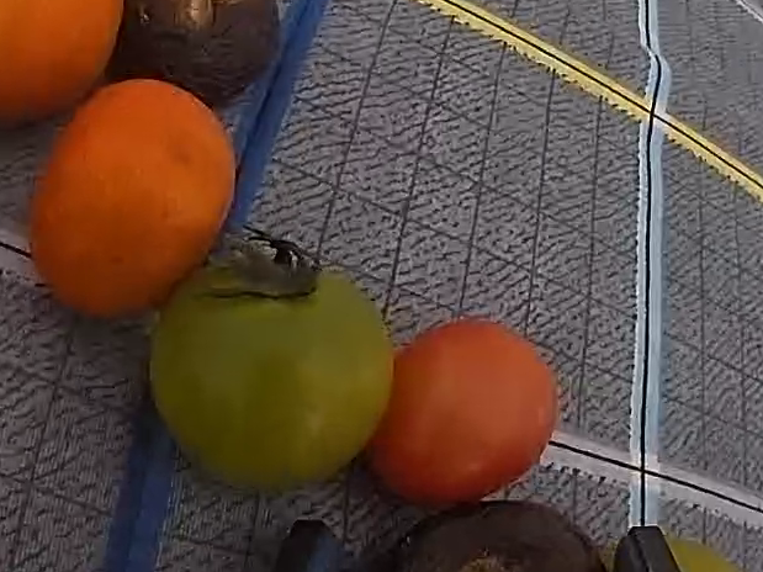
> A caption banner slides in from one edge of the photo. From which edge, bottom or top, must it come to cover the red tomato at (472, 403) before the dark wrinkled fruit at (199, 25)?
bottom
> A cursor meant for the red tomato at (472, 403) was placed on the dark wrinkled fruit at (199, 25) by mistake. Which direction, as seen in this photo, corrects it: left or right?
right
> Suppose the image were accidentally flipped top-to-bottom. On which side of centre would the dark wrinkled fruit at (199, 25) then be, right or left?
left
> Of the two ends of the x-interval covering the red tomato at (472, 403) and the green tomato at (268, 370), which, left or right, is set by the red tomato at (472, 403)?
right
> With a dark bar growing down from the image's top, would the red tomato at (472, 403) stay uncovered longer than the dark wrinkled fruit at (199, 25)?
yes
